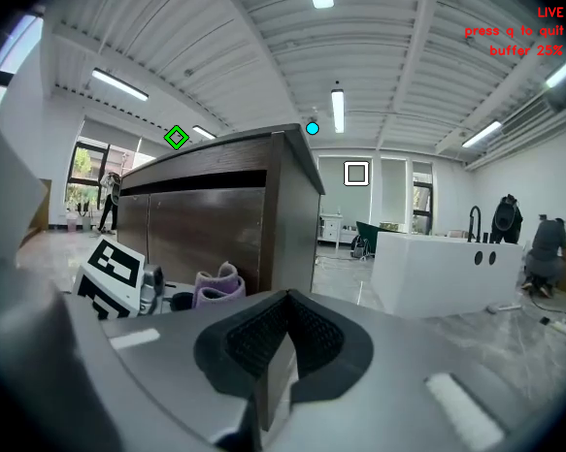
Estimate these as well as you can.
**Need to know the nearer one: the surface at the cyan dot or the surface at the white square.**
The surface at the cyan dot

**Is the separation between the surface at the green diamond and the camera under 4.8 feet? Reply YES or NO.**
NO

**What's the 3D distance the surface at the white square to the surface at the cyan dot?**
Roughly 5.7 feet

